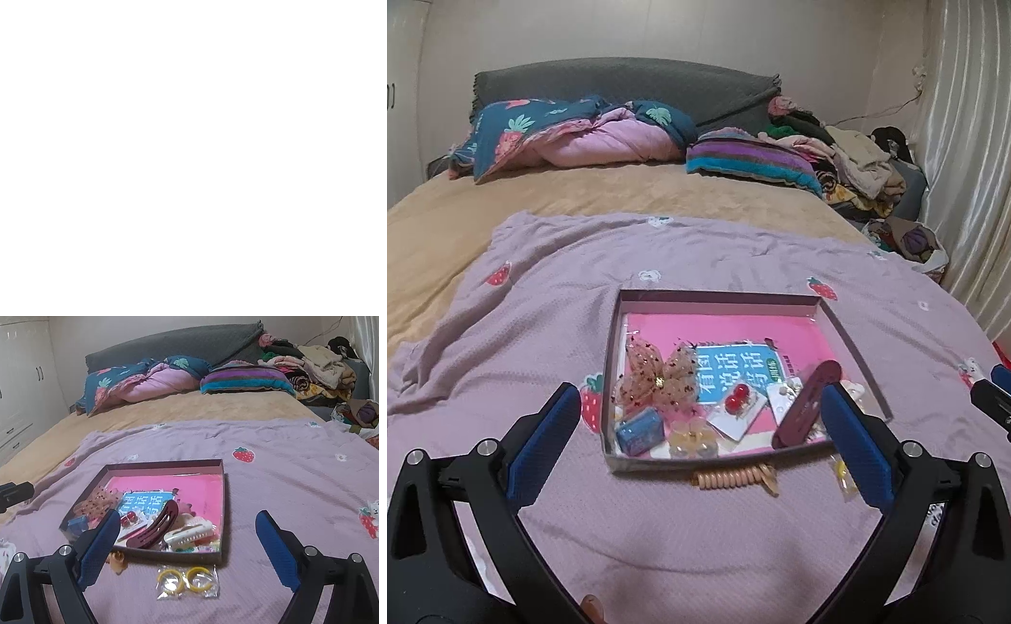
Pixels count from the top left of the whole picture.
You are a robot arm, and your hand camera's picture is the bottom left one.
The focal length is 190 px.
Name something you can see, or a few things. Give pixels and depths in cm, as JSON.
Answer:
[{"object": "white comb clip", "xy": [190, 533], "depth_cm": 26.3}]

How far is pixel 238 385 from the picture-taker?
3.404 ft

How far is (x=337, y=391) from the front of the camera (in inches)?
44.15

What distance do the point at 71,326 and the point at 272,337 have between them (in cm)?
264.5

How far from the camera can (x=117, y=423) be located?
2.946 feet

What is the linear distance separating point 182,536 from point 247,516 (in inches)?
4.65

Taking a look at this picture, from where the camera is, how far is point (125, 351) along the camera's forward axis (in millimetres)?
1748

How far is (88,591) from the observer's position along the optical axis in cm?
20.9

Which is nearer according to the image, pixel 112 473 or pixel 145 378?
pixel 112 473

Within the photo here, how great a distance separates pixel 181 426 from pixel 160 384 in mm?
716

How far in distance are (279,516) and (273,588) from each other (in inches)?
5.16

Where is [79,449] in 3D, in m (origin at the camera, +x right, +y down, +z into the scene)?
(-0.427, -0.076, 0.626)

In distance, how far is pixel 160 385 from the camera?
119.9 cm

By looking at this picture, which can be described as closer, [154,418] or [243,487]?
[243,487]

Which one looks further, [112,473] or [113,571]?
[112,473]

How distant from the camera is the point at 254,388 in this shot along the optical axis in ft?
3.376

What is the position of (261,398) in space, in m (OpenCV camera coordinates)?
(0.398, -0.388, 0.903)

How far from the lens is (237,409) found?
790 millimetres
